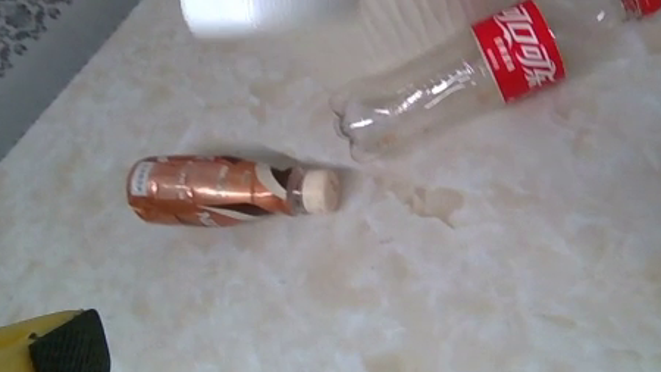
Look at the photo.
Nudging the cola bottle at (519,52) sideways with fingers on its left side in the camera's view: toward the gripper or away from the gripper?
=> Away from the gripper.
If you nudge a selection box from the cola bottle at (519,52) to the brown bottle at (199,191) on this image using arrow keys, do you press left or right?
=> Left.
The brown bottle at (199,191) lands on which side, right or left, if the image is flipped side-to-side?
=> Right.
